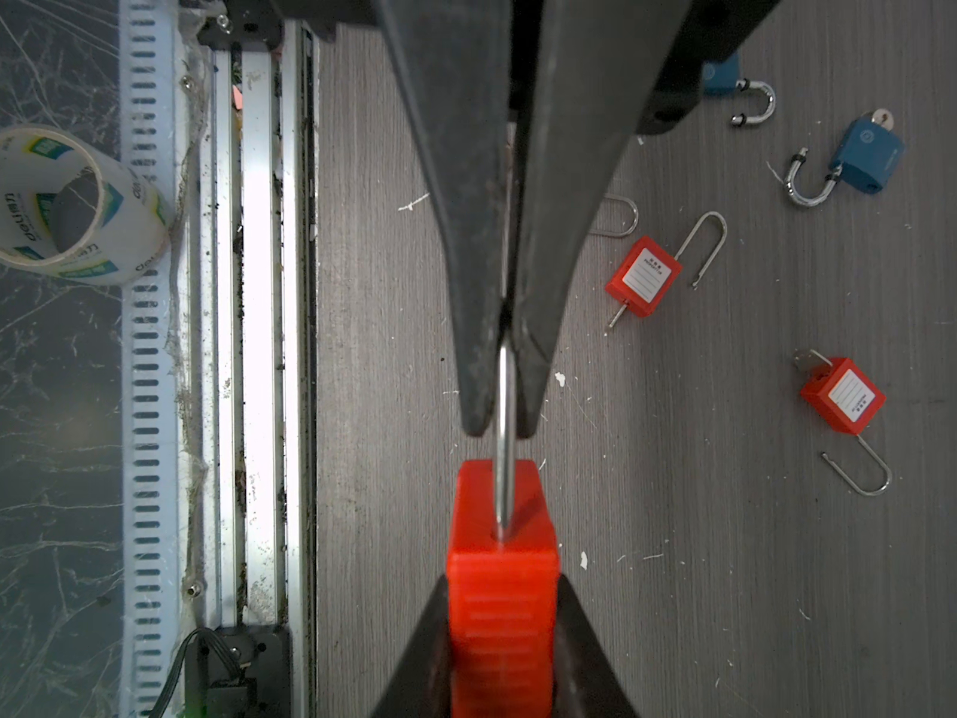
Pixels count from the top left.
In a 180-degree rotated copy of this photo, is the gripper to the left of the white label at x=853, y=395?

No

Should someone push the white label at x=853, y=395 leftward, as the camera sees it, to bring it within the gripper's reach?

Yes

